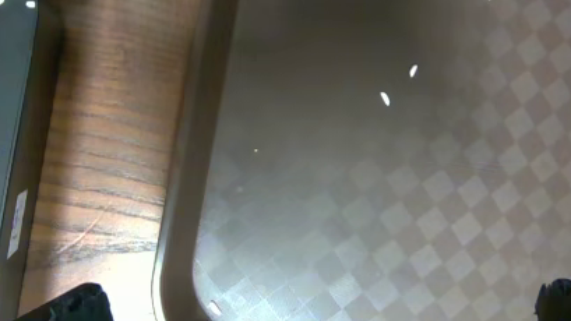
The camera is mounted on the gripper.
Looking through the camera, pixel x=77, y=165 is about 18.9 centimetres away.
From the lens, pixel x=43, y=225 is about 19.0 centimetres away.
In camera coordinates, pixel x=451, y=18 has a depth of 19.8 centimetres.
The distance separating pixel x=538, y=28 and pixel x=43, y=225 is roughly 23.3 centimetres.
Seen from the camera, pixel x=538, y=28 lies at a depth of 20.3 centimetres.
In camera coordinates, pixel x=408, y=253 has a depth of 20.4 centimetres.
